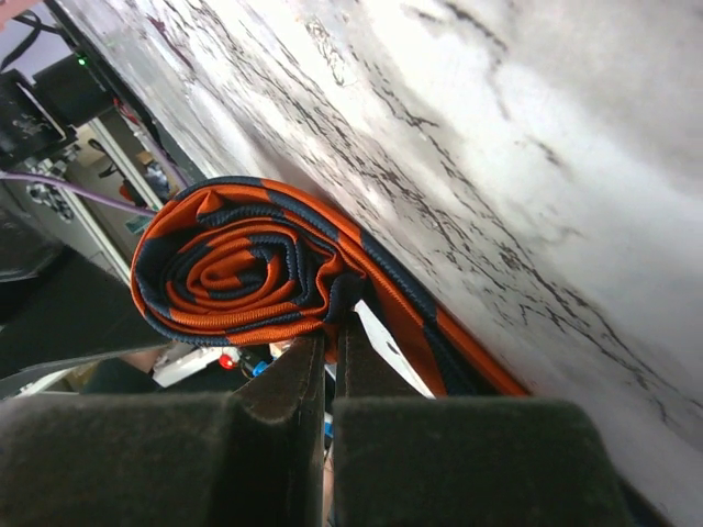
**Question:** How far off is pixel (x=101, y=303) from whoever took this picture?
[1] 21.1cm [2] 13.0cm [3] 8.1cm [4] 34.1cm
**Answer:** 1

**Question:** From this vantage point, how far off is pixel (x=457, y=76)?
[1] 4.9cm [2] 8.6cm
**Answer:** 1

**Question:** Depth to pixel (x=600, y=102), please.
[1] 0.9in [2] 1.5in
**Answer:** 2

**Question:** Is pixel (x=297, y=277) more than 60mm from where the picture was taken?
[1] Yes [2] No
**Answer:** 1

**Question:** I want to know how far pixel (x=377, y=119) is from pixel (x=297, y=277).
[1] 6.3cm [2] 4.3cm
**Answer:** 1

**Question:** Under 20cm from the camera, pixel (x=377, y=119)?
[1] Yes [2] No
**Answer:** 1

